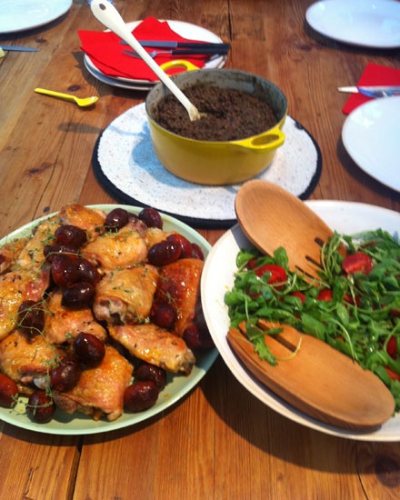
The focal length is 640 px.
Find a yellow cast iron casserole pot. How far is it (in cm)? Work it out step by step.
Location: (222, 151)
Opposite edges: (155, 151), (285, 111)
Size in pixels = √((285 − 155)² + (151 − 111)²) = 136 px
Actual size ≈ 20.0 cm
Distance from the camera = focal length × actual size ÷ size in pixels = 640 × 20.0 ÷ 136 = 94.1 cm
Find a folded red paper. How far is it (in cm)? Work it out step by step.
Location: (130, 65)
Opposite edges: (84, 51), (208, 55)
Size in pixels = √((208 − 84)² + (55 − 51)²) = 124 px
Actual size ≈ 22.9 cm
Distance from the camera = focal length × actual size ÷ size in pixels = 640 × 22.9 ÷ 124 = 118.2 cm
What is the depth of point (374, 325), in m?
0.749
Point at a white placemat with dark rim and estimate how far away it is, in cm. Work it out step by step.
Location: (185, 197)
Opposite edges: (95, 168), (318, 177)
Size in pixels = √((318 − 95)² + (177 − 168)²) = 223 px
Actual size ≈ 34.6 cm
Distance from the camera = focal length × actual size ÷ size in pixels = 640 × 34.6 ÷ 223 = 99.3 cm
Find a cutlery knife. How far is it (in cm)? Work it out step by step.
Location: (184, 45)
Opposite edges: (119, 42), (230, 47)
Size in pixels = √((230 − 119)² + (47 − 42)²) = 111 px
Actual size ≈ 20.8 cm
Distance from the camera = focal length × actual size ÷ size in pixels = 640 × 20.8 ÷ 111 = 119.9 cm
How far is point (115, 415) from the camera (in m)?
0.730
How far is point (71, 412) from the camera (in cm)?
72.9
